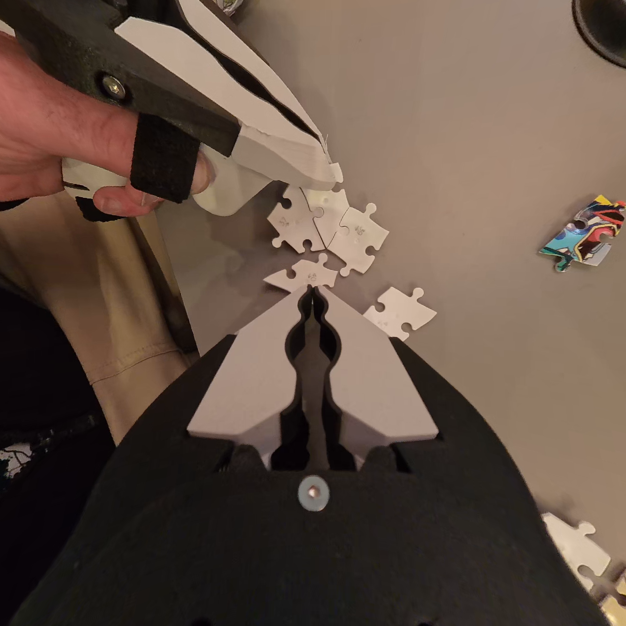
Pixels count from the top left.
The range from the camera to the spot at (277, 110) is 11.2 centimeters.
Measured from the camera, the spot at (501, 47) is 15.3 centimeters away.
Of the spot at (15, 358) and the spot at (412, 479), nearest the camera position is the spot at (412, 479).
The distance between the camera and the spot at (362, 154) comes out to 16.0 centimeters.
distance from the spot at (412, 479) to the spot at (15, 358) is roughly 20.4 centimeters
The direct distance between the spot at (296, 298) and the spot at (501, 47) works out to 19.2 centimeters.
